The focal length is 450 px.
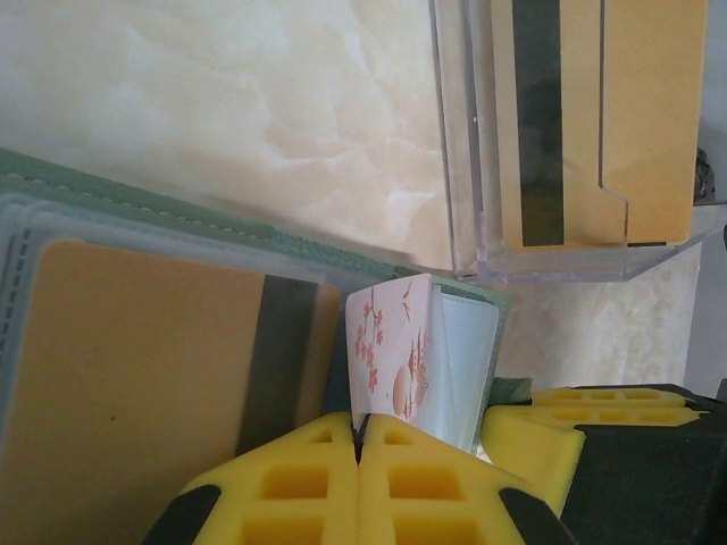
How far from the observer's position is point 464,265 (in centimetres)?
15.1

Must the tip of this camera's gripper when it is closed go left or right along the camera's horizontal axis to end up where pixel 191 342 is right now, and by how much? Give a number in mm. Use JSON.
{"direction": "left", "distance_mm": 32}

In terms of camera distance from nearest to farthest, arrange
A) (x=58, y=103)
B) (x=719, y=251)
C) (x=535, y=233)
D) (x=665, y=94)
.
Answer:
(x=58, y=103) → (x=665, y=94) → (x=535, y=233) → (x=719, y=251)

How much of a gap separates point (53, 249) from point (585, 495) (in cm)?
14.2

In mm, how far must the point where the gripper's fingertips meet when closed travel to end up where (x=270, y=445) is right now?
24

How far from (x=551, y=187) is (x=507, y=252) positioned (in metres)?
0.030

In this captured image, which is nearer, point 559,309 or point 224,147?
point 224,147

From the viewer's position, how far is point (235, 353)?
0.298 feet

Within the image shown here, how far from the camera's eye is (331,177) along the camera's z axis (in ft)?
0.350

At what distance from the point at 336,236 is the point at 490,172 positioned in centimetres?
7.5

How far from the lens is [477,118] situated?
0.148 metres

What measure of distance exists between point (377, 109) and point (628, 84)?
0.074m

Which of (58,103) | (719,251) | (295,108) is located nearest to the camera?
(58,103)

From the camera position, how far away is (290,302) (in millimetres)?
100

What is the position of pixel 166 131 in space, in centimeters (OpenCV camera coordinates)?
(-3.4, -2.6, 7.9)

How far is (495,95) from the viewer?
146mm

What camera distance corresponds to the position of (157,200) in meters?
0.079

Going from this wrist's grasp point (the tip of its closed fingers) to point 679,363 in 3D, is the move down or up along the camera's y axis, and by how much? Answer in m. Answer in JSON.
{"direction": "down", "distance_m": 0.054}

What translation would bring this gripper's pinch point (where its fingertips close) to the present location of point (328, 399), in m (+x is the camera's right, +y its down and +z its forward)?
(-0.007, -0.005, 0.014)

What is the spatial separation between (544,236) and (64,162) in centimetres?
13.7

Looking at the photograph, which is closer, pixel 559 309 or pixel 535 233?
pixel 535 233

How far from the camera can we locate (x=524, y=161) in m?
0.147

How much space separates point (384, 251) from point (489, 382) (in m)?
0.066

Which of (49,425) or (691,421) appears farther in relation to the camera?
(691,421)

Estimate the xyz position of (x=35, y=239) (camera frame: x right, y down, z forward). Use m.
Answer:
(-0.048, -0.006, 0.066)

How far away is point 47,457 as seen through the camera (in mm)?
69

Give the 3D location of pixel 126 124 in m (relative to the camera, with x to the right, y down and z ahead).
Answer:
(-0.039, -0.026, 0.074)
